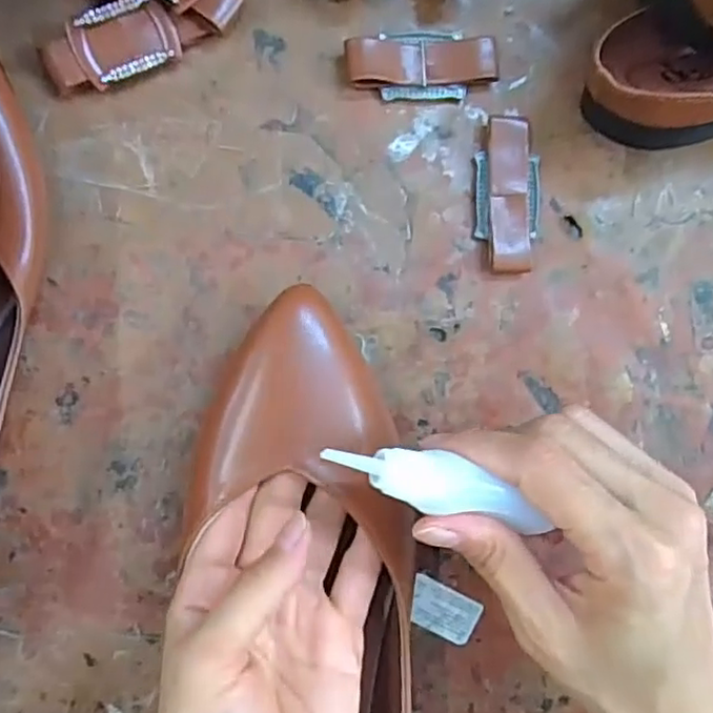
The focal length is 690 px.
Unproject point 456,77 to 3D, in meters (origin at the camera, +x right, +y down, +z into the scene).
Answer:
(0.044, -0.121, 0.297)

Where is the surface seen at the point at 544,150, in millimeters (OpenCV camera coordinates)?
(84, -92, 308)

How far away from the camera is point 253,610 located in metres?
0.217

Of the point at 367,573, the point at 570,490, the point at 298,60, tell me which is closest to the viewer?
the point at 570,490

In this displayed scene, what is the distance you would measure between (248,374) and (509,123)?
0.510ft

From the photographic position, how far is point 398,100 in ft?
0.970

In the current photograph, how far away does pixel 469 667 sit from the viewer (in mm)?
303

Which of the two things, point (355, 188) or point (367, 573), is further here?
point (355, 188)

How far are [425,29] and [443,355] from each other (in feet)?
0.467

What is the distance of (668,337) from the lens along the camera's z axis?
0.316m

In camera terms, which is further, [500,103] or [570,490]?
[500,103]

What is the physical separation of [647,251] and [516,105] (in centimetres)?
9.0

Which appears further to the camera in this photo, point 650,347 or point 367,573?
point 650,347

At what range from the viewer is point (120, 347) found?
280mm

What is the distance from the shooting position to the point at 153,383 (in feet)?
0.924

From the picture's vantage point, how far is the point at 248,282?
28.6 cm

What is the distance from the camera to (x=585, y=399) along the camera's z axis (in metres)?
0.310

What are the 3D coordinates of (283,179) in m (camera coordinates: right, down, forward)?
(-0.031, -0.075, 0.290)

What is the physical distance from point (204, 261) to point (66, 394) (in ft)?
0.254

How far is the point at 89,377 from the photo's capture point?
0.912 ft

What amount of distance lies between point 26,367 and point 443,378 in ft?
0.565

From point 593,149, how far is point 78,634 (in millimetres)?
305

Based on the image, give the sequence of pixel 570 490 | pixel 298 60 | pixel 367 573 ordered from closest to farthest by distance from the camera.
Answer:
pixel 570 490 → pixel 367 573 → pixel 298 60
